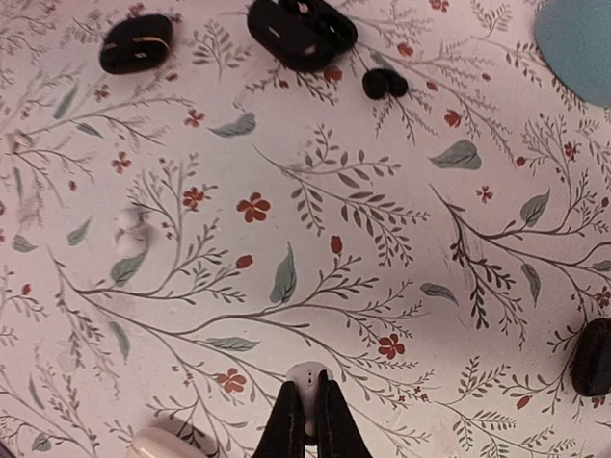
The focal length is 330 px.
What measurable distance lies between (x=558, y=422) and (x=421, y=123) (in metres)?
0.223

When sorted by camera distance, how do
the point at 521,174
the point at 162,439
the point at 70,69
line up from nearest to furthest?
the point at 162,439 < the point at 521,174 < the point at 70,69

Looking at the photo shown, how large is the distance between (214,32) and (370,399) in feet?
0.818

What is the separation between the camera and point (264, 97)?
183 mm

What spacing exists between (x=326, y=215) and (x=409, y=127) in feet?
0.234

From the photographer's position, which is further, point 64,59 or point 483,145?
point 64,59

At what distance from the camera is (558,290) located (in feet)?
0.534

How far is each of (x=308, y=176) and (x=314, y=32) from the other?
0.299ft

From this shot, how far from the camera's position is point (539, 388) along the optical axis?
6.12 inches

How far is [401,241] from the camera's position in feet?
0.559

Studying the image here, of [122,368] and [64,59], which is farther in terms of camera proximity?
[64,59]

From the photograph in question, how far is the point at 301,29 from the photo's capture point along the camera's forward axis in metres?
0.160

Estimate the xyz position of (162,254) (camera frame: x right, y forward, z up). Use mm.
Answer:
(-81, 173, -14)

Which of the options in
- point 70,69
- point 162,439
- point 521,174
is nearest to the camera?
point 162,439

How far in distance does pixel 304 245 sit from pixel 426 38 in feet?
0.526

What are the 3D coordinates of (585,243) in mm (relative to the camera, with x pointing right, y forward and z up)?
(188, 165, -11)

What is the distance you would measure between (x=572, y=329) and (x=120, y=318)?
0.934 ft

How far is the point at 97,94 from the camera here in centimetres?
18.9

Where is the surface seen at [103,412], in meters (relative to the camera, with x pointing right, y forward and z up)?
(-0.130, 0.162, -0.119)

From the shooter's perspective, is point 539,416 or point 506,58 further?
point 506,58

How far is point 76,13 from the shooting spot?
0.203 meters

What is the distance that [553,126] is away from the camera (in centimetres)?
17.6

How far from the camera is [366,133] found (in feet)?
0.585
